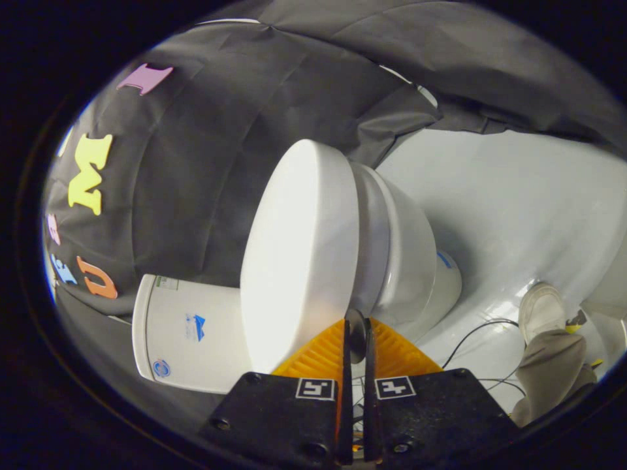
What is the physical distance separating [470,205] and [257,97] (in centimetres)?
91.7

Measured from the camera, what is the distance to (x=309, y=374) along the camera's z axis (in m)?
0.080

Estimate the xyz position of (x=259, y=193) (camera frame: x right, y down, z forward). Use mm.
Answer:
(-264, -224, 971)

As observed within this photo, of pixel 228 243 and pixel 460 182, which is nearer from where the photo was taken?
pixel 460 182

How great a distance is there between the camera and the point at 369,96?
70.4 centimetres

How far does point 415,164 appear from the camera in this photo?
692 mm

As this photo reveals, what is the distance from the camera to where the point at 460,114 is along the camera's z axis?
48.6cm

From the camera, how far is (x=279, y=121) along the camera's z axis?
0.781 meters

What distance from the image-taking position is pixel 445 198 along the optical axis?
1.770 ft

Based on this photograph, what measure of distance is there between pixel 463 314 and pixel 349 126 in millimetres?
974

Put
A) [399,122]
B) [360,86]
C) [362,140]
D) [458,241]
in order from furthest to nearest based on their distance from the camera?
[362,140], [399,122], [360,86], [458,241]

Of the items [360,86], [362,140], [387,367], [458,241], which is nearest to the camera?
[387,367]

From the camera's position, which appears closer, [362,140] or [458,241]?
[458,241]

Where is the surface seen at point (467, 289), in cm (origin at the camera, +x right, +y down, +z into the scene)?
(37.2, 15.8, 39.8)

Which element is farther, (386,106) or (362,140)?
(362,140)

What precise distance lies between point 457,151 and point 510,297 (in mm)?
563

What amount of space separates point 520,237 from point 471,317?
0.258m

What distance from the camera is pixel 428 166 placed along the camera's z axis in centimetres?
63.4

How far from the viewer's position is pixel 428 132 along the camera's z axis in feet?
2.198

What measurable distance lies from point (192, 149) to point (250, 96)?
33.8 centimetres

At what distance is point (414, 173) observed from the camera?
684 mm

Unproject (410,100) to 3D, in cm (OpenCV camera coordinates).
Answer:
(38.5, -70.3, 67.2)

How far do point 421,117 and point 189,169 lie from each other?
1036 millimetres
